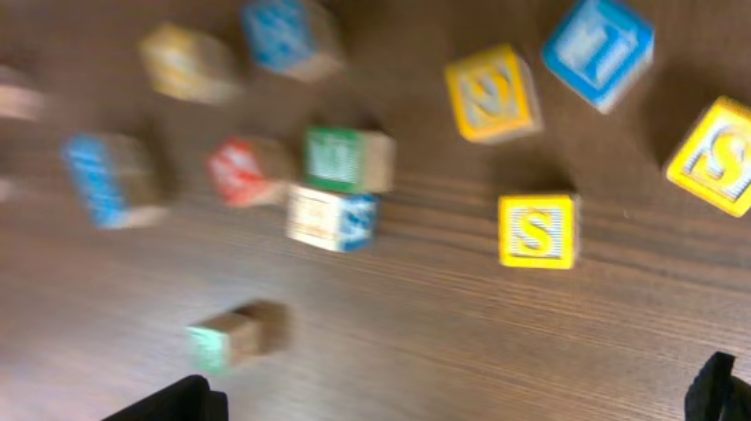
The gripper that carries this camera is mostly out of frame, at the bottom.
1. In the gripper's frame of reference, is the yellow block at 736,149 up or down from the jaws' axis, and how much?
A: down: 4 centimeters
B: up: 4 centimeters
B
2. Approach-axis distance from fingertips to the yellow block at 736,149, please.
A: 5 centimeters
B: 9 centimeters
B
3. side-to-side offset of the yellow block at 736,149 from fingertips
A: right: 11 centimeters
B: left: 11 centimeters
A
